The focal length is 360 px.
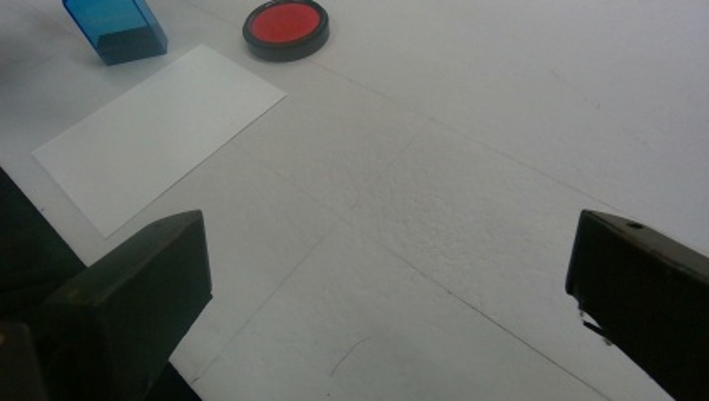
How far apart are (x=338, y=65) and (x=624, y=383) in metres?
0.25

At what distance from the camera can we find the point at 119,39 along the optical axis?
0.28 metres

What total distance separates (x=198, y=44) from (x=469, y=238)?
26.5cm

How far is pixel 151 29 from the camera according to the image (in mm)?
279

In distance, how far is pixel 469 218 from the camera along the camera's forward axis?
7.74 inches

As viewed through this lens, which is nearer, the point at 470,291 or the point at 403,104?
the point at 470,291

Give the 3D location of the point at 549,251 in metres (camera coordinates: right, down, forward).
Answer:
(0.100, 0.026, 0.183)

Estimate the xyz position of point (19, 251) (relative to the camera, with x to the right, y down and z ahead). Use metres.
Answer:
(-0.190, 0.029, 0.205)

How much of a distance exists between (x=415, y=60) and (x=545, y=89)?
92mm

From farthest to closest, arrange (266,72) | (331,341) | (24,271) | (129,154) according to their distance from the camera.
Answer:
(266,72)
(129,154)
(24,271)
(331,341)

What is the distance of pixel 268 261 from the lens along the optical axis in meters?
0.19

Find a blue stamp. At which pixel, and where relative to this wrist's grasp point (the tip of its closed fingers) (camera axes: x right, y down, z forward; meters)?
(116, 27), offset (-0.188, -0.140, 0.160)

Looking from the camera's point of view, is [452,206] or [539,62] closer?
[452,206]

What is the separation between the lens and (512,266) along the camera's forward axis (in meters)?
0.18

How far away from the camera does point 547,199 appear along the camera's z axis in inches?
7.83

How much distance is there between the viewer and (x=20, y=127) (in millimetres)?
263

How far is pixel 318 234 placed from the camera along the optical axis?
19.9 cm

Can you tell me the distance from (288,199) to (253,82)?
110 millimetres
